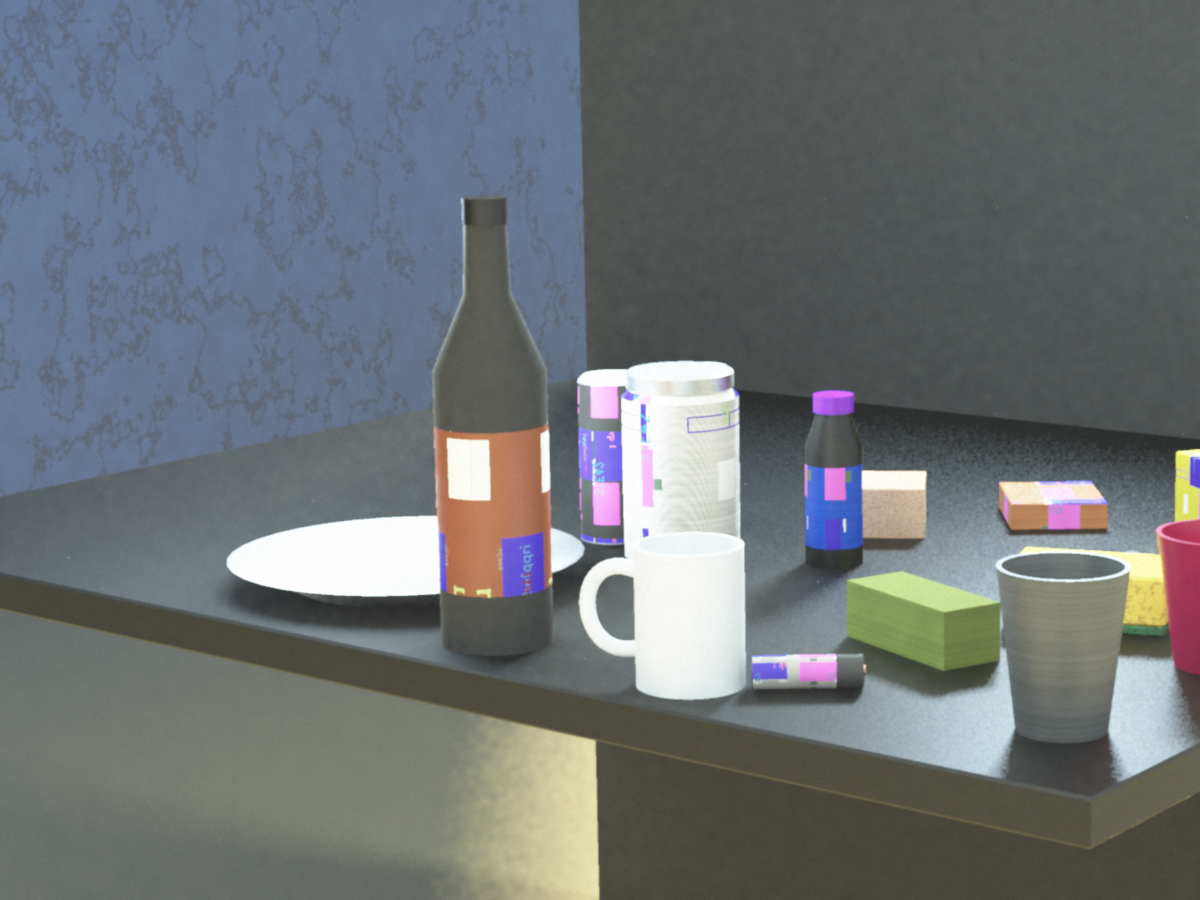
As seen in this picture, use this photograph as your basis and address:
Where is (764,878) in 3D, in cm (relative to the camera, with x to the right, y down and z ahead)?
(17.8, 46.5, 293.3)

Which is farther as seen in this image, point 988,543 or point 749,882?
point 749,882

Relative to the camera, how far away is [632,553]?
2038 mm

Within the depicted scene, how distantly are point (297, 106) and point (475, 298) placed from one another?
3853mm

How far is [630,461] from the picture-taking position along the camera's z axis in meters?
2.025

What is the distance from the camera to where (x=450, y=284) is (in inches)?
242.12

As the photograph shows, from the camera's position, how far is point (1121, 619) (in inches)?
61.86

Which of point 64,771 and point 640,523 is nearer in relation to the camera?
point 640,523

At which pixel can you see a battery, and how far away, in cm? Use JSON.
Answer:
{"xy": [808, 671], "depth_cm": 169.0}

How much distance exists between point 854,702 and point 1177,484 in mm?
575

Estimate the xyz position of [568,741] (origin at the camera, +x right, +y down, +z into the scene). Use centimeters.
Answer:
(-4.3, 40.2, 373.5)

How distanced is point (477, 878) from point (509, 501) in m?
1.490

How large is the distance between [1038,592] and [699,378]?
499 millimetres

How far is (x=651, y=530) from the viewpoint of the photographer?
2.019 m

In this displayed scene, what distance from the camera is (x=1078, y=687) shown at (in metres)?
1.564

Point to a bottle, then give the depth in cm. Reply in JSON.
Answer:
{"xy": [833, 485], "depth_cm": 201.2}

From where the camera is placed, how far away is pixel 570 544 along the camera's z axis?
6.671 ft

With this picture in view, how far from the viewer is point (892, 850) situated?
281.6 cm

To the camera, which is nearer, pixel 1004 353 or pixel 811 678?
pixel 811 678
